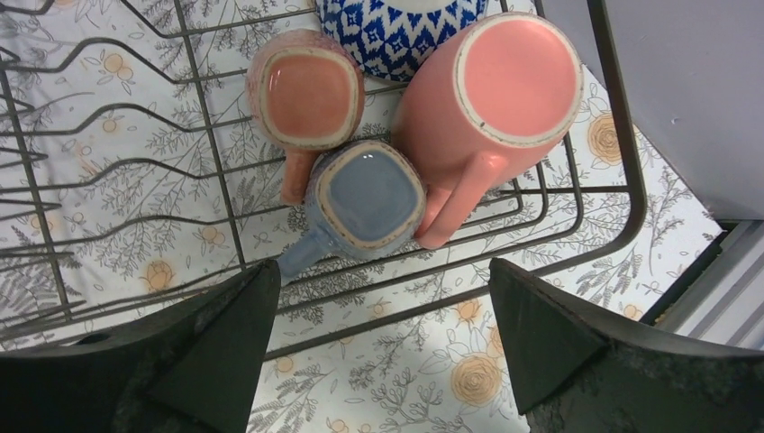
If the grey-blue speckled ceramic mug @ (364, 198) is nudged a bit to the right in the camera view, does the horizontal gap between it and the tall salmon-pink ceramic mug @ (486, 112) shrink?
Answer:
yes
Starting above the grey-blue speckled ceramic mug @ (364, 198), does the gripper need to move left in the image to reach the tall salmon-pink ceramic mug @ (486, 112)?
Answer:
no
